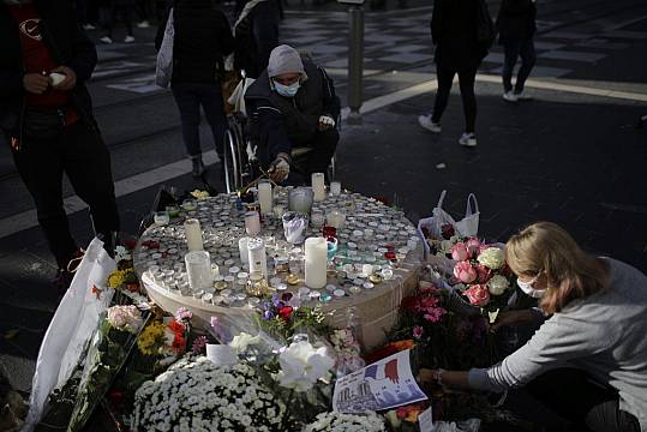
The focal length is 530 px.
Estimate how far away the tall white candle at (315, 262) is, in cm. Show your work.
Opposite edges: (315, 237), (315, 288)
True span ≈ 21.8 cm
Span in pixels = 288 - 237 = 51 px
Distance from the camera = focal length × true span / span in pixels = 530 × 21.8 / 51 = 226.5 cm
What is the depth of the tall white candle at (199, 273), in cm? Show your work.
Opposite edges: (195, 250), (202, 290)
True span ≈ 17.2 cm
Span in pixels = √((202 - 195)² + (290 - 250)²) = 41 px
Distance from the camera = focal length × true span / span in pixels = 530 × 17.2 / 41 = 222.3 cm
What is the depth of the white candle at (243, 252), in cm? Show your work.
Opposite edges: (244, 236), (242, 264)
True span ≈ 12.8 cm
Span in pixels = √((244 - 242)² + (264 - 236)²) = 28 px
Distance from the camera = focal length × true span / span in pixels = 530 × 12.8 / 28 = 242.3 cm
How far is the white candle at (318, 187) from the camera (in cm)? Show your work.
Opposite edges: (317, 172), (320, 201)
True span ≈ 16.8 cm
Span in pixels = √((320 - 317)² + (201 - 172)²) = 29 px
Distance from the camera = focal length × true span / span in pixels = 530 × 16.8 / 29 = 307.0 cm
